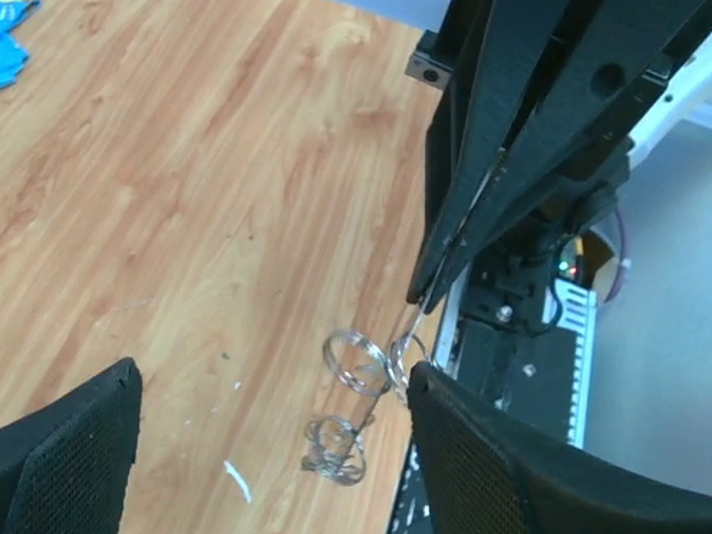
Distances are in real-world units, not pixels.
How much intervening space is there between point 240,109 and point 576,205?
0.323 meters

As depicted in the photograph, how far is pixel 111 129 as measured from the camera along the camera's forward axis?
560 millimetres

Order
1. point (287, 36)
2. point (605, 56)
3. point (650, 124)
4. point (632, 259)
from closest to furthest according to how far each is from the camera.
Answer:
point (605, 56)
point (650, 124)
point (632, 259)
point (287, 36)

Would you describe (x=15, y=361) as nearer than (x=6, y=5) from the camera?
Yes

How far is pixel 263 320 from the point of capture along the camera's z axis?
0.497 metres

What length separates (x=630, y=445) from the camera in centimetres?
52.0

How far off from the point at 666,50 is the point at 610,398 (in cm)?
39.5

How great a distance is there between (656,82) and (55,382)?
0.412m

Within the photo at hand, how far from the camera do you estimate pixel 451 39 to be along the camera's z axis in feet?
0.733

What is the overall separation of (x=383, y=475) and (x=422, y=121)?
0.368m

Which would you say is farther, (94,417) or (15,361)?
(15,361)

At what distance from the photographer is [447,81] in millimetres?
233

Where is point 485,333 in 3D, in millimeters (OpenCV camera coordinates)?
(107, 57, 542)

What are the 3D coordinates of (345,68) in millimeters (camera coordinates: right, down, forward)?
(-14, -212, 674)

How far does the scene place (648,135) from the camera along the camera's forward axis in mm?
457

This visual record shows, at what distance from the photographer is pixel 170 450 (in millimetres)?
427

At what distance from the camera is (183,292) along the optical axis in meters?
0.493
